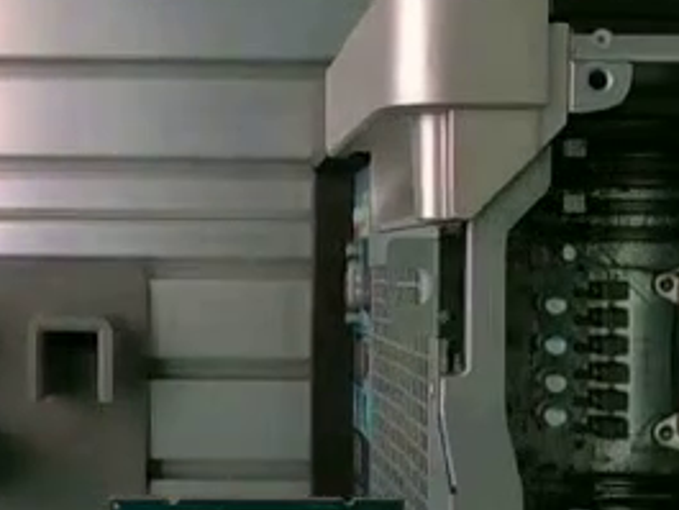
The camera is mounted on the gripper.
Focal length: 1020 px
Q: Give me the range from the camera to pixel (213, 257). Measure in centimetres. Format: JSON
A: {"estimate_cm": 40.0}
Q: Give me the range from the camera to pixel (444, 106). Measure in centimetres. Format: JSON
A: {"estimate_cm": 24.1}
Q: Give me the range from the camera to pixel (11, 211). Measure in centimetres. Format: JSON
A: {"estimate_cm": 39.0}
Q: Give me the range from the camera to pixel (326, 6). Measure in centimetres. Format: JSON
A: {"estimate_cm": 40.7}
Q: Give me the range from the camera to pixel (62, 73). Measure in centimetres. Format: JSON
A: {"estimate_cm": 39.3}
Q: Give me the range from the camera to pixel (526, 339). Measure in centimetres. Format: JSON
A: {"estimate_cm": 39.6}
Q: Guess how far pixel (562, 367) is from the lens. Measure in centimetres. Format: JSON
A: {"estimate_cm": 39.8}
